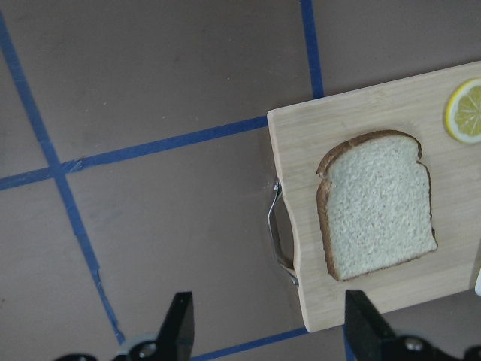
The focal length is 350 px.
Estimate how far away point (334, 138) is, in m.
0.309
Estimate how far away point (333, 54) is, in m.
0.300
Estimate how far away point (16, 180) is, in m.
0.298
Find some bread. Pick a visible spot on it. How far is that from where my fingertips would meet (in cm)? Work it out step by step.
Where the fingertips would meet: pixel (268, 308), depth ~ 16.0 cm
Bread: pixel (374, 187), depth ~ 31.6 cm
Forward = object depth - fingertip depth = 31.6 - 16.0 = 15.6 cm
Right of the fingertips ~ 10.7 cm
Down from the fingertips ~ -5.1 cm
Straight-line distance = sqrt(forward**2 + right**2 + down**2) = sqrt(15.6**2 + 10.7**2 + (-5.1)**2) = 19.6 cm
